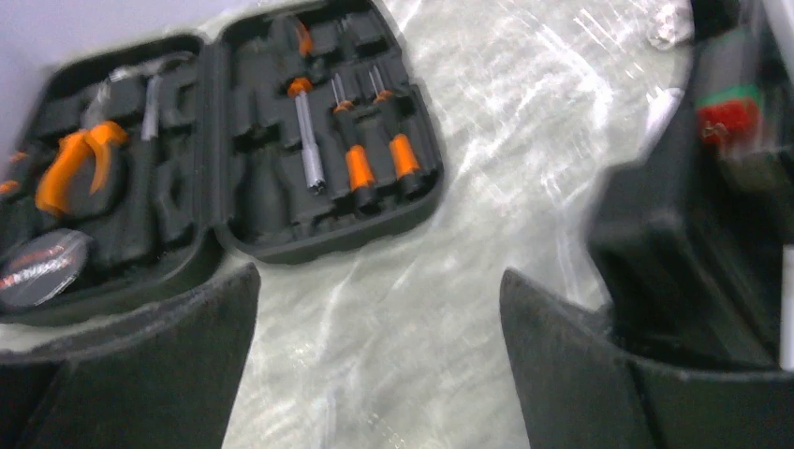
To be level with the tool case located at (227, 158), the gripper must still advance 0.13 m.
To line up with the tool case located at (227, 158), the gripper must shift left.
